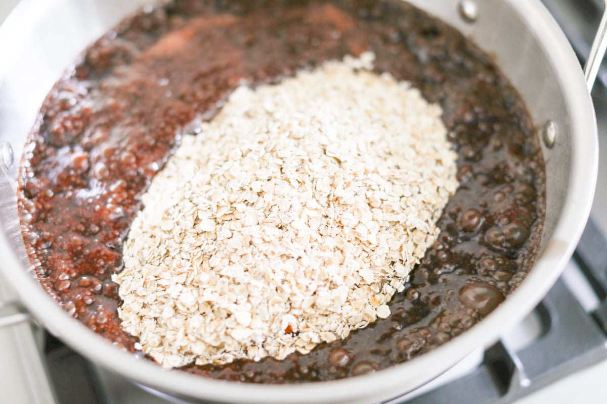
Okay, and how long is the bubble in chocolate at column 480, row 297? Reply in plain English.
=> The physical length of the bubble in chocolate at column 480, row 297 comes to roughly 21 mm.
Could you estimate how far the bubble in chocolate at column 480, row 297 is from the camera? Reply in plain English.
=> The image puts the bubble in chocolate at column 480, row 297 at a depth of 356 mm.
